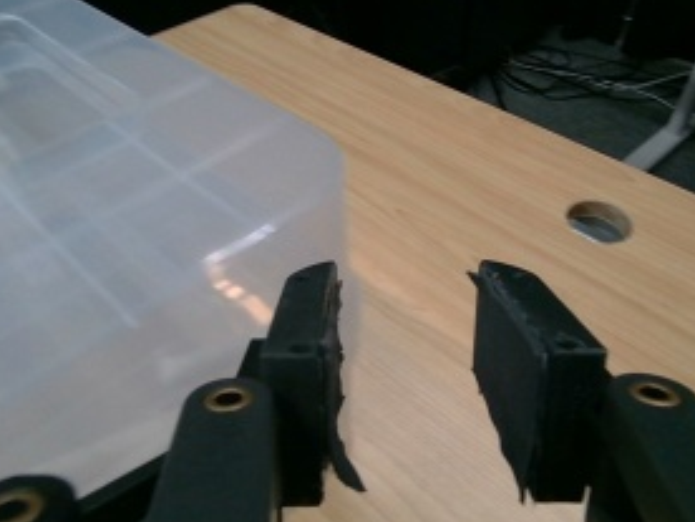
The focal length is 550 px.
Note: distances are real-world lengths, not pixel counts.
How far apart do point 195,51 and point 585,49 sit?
5.757 feet

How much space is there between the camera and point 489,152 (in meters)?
0.484

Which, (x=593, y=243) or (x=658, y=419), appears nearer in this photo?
(x=658, y=419)

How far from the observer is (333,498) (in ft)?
0.916

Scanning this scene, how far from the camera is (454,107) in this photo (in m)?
0.538

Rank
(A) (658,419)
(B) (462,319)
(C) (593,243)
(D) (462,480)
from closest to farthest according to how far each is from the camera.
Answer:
(A) (658,419) → (D) (462,480) → (B) (462,319) → (C) (593,243)

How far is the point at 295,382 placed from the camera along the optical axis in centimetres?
7.3

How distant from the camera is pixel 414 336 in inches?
13.74

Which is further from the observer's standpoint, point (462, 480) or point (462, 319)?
point (462, 319)

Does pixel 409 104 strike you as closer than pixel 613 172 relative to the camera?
No

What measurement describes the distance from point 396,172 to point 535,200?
11.6 centimetres

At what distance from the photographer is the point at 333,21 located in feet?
5.027

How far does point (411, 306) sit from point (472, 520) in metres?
0.140

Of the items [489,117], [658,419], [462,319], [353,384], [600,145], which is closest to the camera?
[658,419]

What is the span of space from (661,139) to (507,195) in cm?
134.4

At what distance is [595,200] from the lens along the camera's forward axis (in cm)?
43.5

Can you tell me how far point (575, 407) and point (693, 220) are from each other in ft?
1.384

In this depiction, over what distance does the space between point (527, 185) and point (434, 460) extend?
0.254 m

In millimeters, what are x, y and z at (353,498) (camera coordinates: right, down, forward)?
(3, 122, 279)

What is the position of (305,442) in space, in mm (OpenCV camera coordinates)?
(-6, 25, 75)

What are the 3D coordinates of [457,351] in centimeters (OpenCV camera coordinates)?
(6.9, 5.7, 34.0)

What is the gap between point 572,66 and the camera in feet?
6.106

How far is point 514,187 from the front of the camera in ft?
1.474
